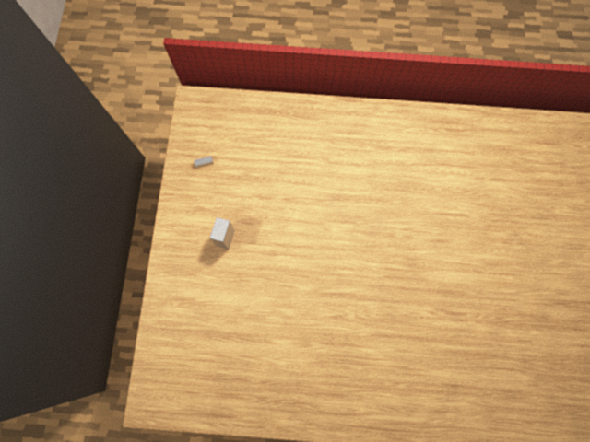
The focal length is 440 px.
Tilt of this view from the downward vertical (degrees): 15
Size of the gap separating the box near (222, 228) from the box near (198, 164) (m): 0.191
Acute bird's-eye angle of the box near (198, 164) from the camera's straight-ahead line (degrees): 74
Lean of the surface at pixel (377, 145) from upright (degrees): 90
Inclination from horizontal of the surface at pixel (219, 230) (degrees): 1
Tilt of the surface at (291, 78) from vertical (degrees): 0
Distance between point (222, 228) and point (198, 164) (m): 0.245
